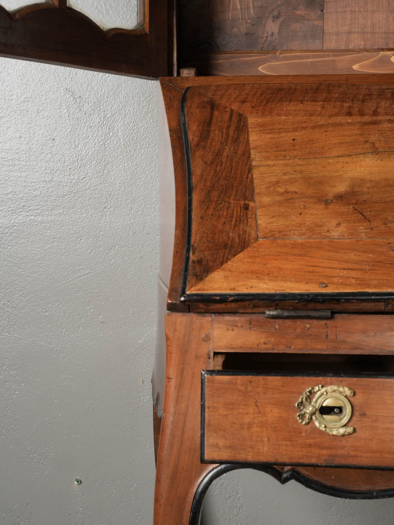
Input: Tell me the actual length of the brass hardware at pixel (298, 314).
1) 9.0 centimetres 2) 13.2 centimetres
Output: 1)
